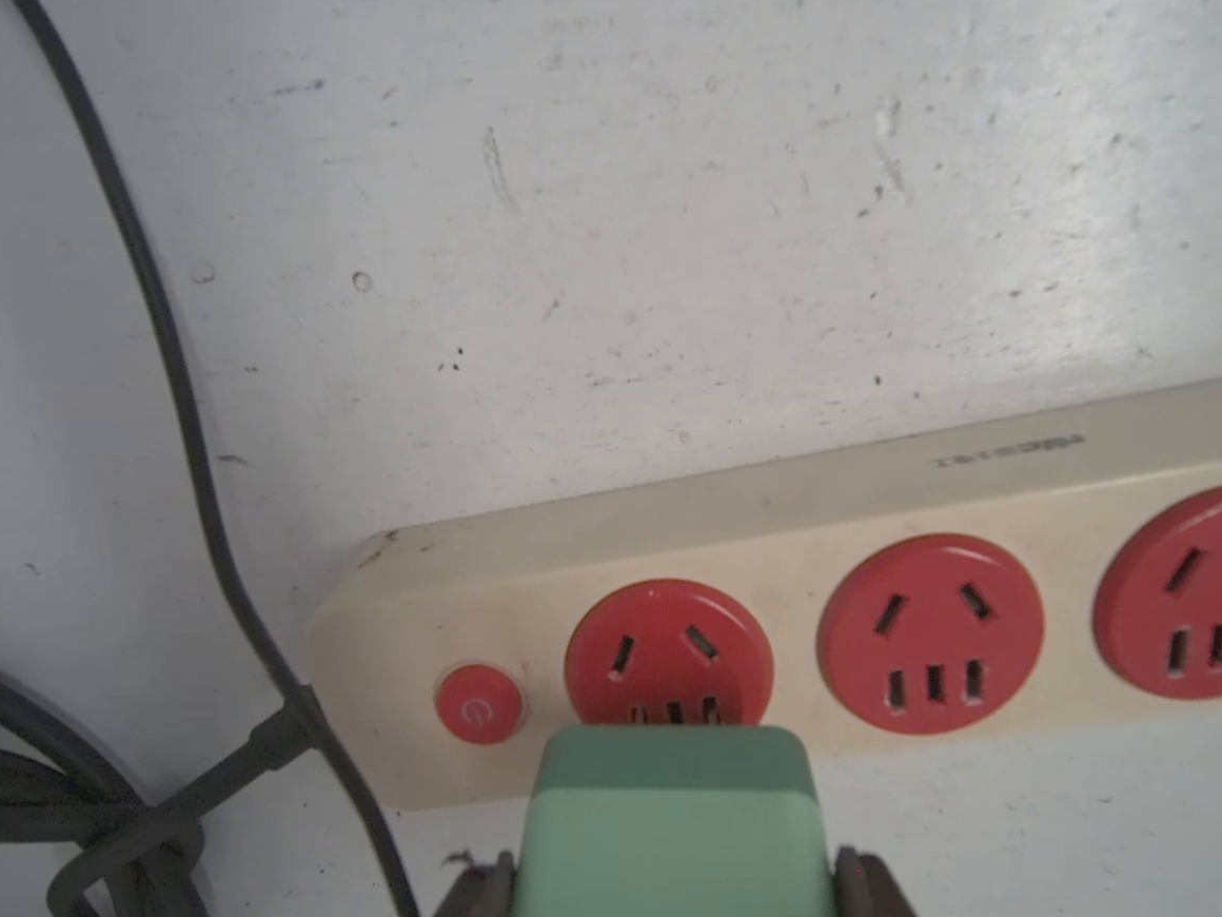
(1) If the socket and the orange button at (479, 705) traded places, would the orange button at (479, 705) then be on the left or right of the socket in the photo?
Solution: right
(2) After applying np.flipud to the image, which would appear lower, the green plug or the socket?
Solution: the socket
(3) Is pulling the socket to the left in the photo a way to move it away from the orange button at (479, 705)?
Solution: no
